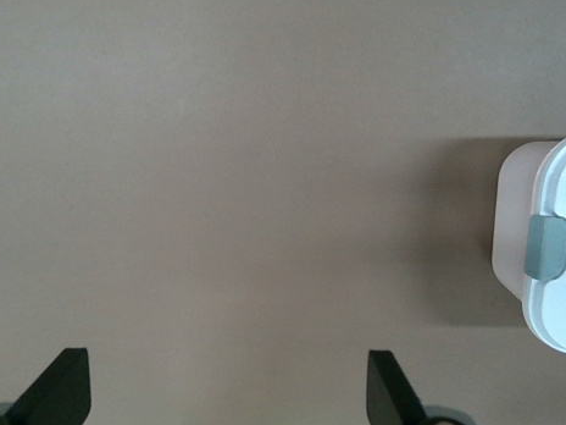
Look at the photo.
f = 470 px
**Question:** What distance is point (478, 387) from the camera at? Roughly is fine.
**Answer:** approximately 27 inches

**Question:** Estimate the camera's range to point (106, 11). Roughly is fine.
**Answer:** approximately 22 inches

**Question:** What's the spatial distance between point (478, 387) and point (43, 235)? Roughly is fine.
**Answer:** approximately 25 inches

**Question:** What's the range from the camera to point (188, 88)? Roughly is fine.
**Answer:** approximately 23 inches

**Question:** Camera distance of point (43, 235)? Roughly is fine.
**Answer:** approximately 24 inches

**Question:** Check: point (345, 99) nearer than 30 inches to camera?
**Answer:** yes

